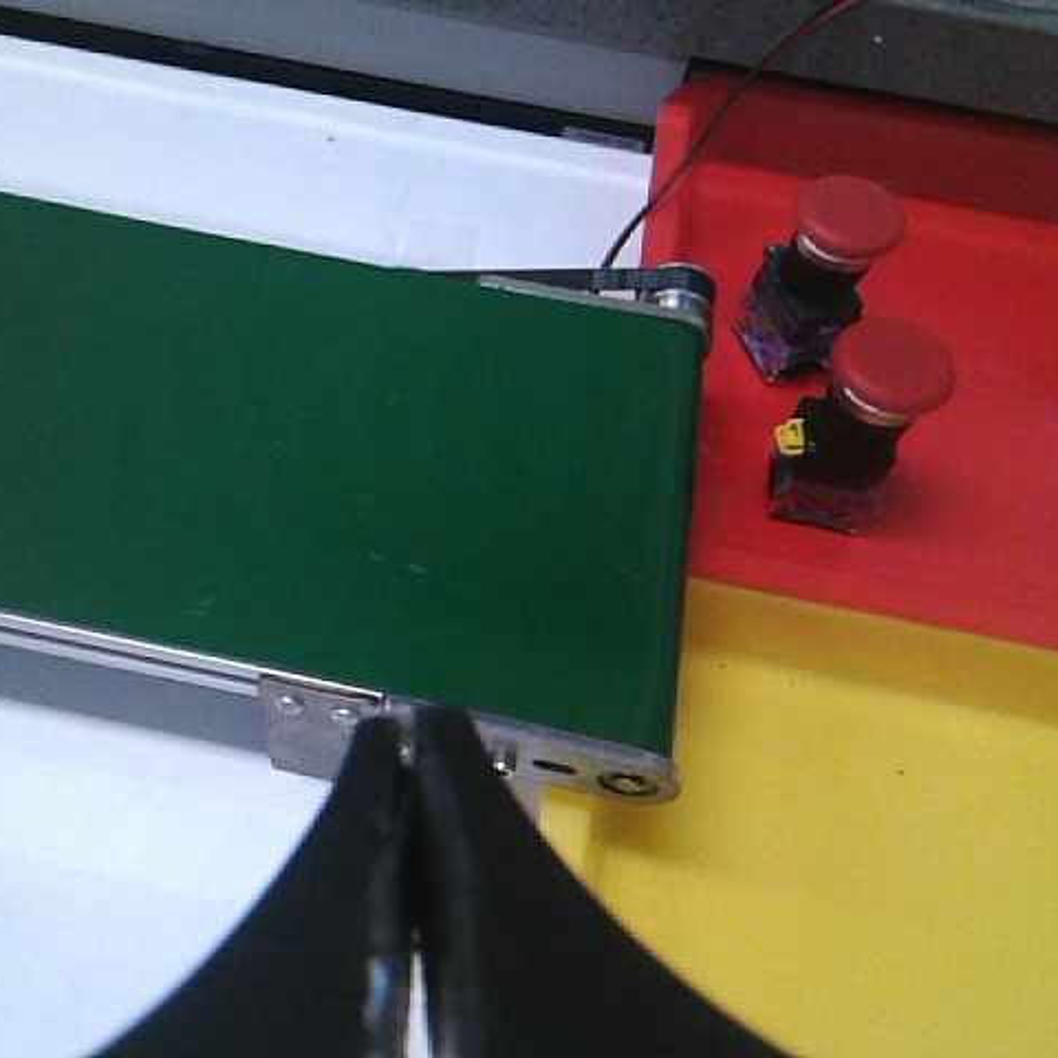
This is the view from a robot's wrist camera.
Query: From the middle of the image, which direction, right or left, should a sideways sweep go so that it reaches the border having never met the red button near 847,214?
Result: left
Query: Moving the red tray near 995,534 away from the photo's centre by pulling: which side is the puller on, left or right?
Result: right
